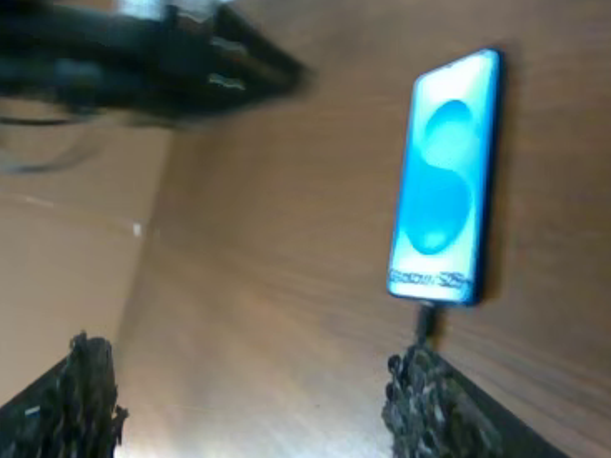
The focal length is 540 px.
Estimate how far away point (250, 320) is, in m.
0.54
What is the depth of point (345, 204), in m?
0.45
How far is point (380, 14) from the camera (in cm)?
48.4
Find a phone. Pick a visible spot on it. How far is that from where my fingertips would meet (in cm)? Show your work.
Where the fingertips would meet: pixel (260, 368), depth: about 9.5 cm
Phone: pixel (442, 212), depth: about 33.5 cm
Ahead = object depth - fingertip depth = 33.5 - 9.5 = 24.0 cm
Right of the fingertips: about 11.2 cm
Down from the fingertips: about -0.8 cm
Distance = sqrt(ahead^2 + right^2 + down^2) = sqrt(24.0^2 + 11.2^2 + (-0.8)^2) = 26.5 cm
